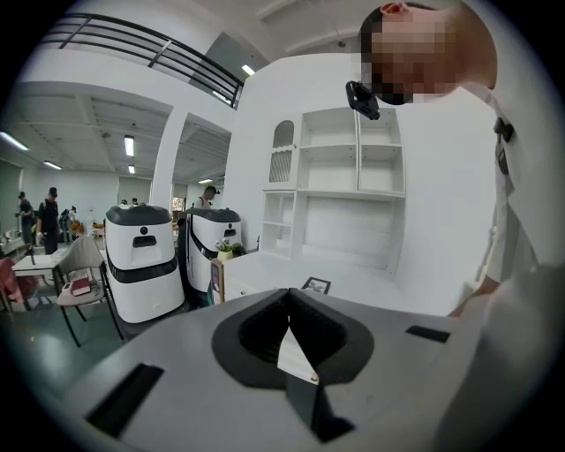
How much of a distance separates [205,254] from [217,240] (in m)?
0.178

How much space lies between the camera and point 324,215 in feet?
3.655

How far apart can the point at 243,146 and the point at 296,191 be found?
52.39 inches

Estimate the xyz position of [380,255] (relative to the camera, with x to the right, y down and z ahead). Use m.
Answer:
(0.726, 0.234, 0.874)

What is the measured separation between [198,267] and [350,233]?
1.409 metres

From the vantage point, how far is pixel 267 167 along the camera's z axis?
39.98 inches

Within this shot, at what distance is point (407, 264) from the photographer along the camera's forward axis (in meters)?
0.560

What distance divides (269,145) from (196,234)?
3.457 ft

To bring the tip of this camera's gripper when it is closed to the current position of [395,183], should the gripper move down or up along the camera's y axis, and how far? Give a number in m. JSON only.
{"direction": "up", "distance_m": 0.337}

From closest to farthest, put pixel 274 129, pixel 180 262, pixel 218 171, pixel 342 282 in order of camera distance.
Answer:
pixel 342 282 → pixel 274 129 → pixel 180 262 → pixel 218 171

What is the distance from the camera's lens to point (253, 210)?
5.108 ft

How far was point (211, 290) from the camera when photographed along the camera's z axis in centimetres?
104.7

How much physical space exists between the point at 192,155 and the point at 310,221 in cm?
395.2

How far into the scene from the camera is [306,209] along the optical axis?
119.5 centimetres

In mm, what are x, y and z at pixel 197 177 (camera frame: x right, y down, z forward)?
(-3794, -2028, 4964)

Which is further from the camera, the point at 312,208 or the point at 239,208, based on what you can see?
the point at 239,208

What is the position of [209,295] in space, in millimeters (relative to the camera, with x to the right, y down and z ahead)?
(-719, 671, 1081)

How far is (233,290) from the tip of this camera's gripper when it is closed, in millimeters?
795

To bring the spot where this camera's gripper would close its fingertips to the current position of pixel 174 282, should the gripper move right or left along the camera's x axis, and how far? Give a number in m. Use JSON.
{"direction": "left", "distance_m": 0.896}

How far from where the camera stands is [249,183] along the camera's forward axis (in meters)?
1.592

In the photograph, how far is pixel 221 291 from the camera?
913 mm

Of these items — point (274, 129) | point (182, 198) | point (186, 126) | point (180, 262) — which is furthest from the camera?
point (182, 198)

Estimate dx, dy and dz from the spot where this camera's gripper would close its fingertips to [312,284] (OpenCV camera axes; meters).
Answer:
(0.124, 0.234, 0.490)

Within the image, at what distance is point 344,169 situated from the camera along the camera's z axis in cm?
97.5

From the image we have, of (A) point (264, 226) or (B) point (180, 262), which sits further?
(B) point (180, 262)

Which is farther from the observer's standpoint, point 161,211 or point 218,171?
point 218,171

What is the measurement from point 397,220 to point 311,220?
0.679 meters
